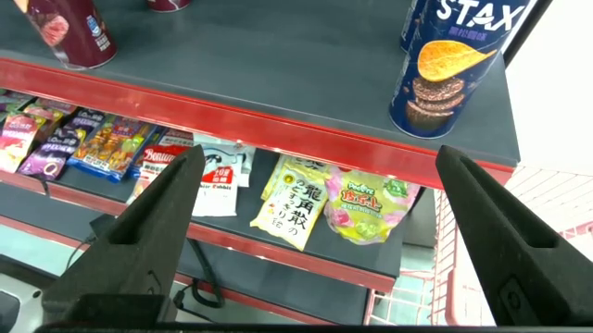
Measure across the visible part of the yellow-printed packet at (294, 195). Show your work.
Real size ~ 16.3 cm
Edge pixels: (276, 235), (305, 174)
Apparent size = sqrt((305 - 276)**2 + (235 - 174)**2) = 68 px
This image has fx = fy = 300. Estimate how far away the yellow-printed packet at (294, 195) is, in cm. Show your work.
Depth = focal length * real size / apparent size = 300 * 16.3 / 68 = 71.9 cm
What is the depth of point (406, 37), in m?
0.38
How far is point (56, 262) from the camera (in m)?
1.12
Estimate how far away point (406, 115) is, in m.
0.29
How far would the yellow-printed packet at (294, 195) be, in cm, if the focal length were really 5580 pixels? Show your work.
Depth = focal length * real size / apparent size = 5580 * 16.3 / 68 = 1337.6 cm
